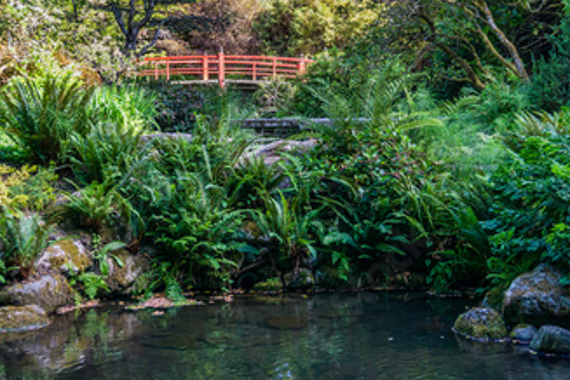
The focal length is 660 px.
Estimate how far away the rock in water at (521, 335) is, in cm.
458.6
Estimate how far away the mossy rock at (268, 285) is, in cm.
646.1
